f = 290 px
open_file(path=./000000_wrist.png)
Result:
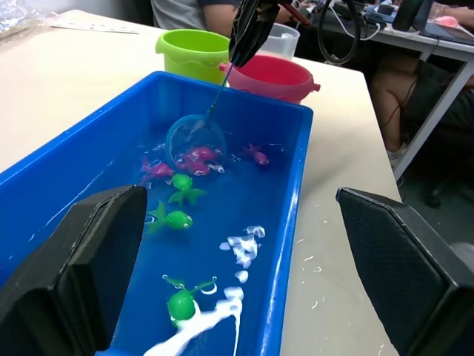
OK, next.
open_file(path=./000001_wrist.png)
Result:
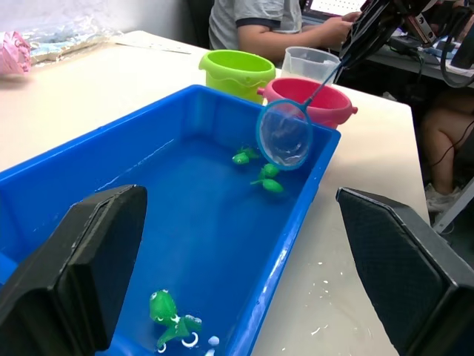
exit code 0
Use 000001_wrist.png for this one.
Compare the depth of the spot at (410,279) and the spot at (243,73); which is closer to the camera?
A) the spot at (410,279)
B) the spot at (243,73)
A
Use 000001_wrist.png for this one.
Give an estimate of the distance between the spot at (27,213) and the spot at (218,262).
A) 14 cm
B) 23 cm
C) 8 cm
A
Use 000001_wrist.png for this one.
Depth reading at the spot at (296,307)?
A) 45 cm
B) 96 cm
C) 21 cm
C
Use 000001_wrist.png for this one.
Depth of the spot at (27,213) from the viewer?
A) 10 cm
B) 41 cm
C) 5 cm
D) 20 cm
D
